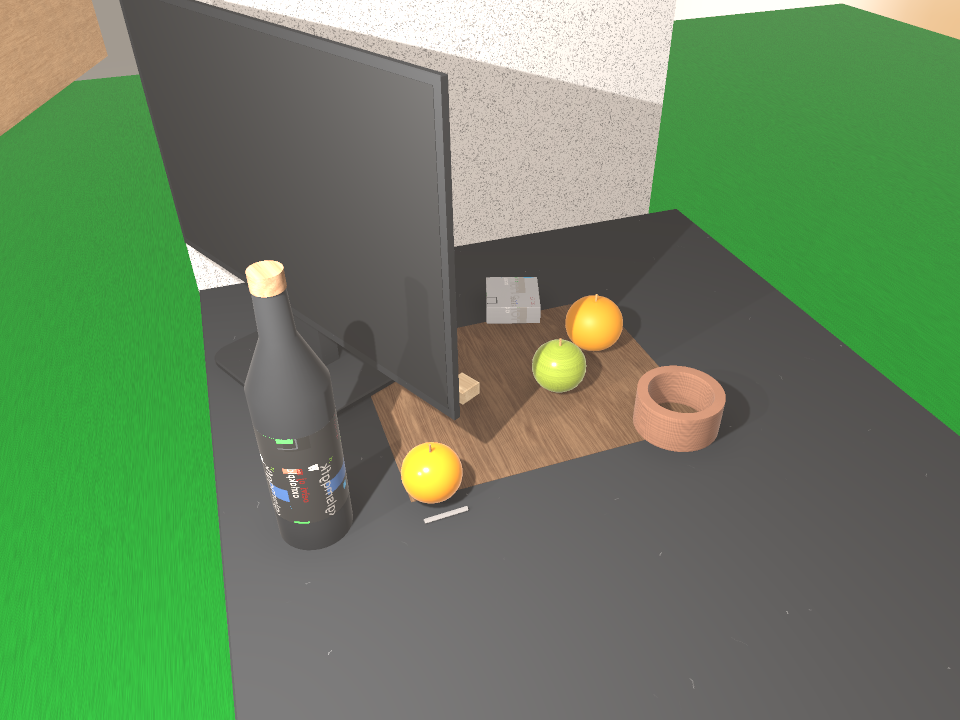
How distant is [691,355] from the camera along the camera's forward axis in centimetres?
102.3

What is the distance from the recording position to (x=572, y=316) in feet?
3.29

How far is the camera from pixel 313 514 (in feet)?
2.42

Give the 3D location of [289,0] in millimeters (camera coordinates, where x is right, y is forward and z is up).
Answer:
(-270, 1084, 509)

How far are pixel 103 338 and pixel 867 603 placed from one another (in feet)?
7.59

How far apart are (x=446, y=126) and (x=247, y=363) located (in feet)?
1.68

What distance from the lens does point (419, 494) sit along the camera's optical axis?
787 millimetres

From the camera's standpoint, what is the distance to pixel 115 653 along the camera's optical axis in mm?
1525

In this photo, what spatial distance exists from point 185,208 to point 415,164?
53.9 centimetres

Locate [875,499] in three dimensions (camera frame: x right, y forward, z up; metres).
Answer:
(0.420, 0.814, -0.148)

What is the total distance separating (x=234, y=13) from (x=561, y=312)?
22.54 inches

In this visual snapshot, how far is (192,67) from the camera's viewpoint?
86.8 cm

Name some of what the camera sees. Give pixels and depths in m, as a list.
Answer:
- monitor [312,187]: 0.796 m

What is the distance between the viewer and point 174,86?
0.92 meters

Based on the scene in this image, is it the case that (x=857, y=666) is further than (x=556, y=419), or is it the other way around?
(x=556, y=419)

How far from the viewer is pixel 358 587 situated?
2.399 ft

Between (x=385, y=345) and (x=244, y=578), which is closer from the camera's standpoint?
(x=244, y=578)

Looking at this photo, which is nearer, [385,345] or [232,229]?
[385,345]
